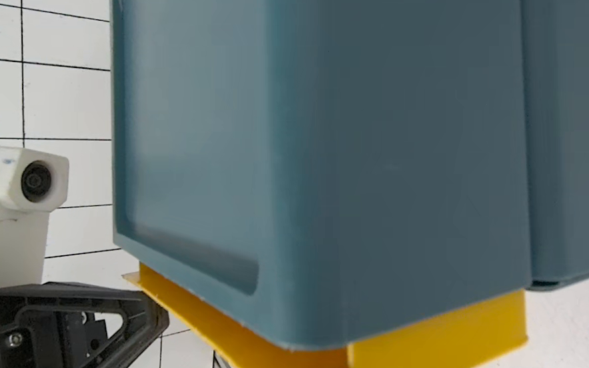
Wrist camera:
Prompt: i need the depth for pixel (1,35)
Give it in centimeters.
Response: 51.9 centimeters

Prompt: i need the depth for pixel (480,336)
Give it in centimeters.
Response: 10.2 centimeters

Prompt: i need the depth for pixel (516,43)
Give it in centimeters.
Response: 10.2 centimeters

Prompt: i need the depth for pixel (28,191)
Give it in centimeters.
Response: 24.4 centimeters

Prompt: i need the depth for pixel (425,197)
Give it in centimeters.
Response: 8.6 centimeters

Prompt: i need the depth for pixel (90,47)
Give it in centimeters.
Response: 56.4 centimeters

